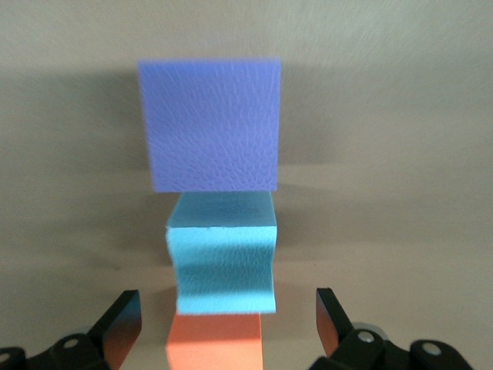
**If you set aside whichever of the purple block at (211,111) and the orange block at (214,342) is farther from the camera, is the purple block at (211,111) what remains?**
yes

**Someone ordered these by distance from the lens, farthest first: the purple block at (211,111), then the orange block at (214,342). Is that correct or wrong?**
wrong

